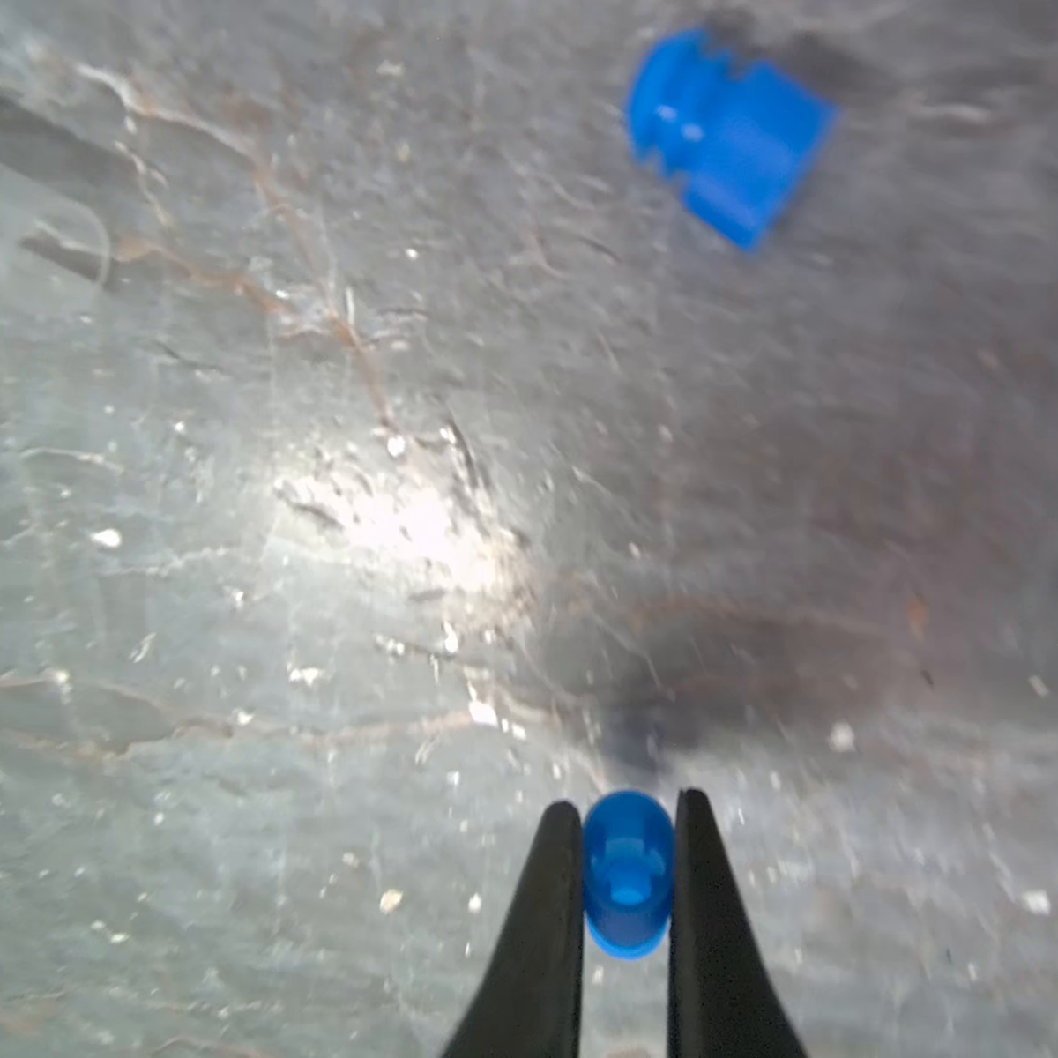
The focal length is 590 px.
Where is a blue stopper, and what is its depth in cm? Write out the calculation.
Position in the image: (733, 130)
Edge pixels: (637, 76), (797, 183)
Size in pixels = sqrt((797 - 637)^2 + (183 - 76)^2) = 192 px
Real size ≈ 2.1 cm
Distance = focal length * real size / size in pixels = 590 * 2.1 / 192 = 6.5 cm
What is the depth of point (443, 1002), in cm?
13.9
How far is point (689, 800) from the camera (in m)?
0.094
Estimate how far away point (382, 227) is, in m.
0.082
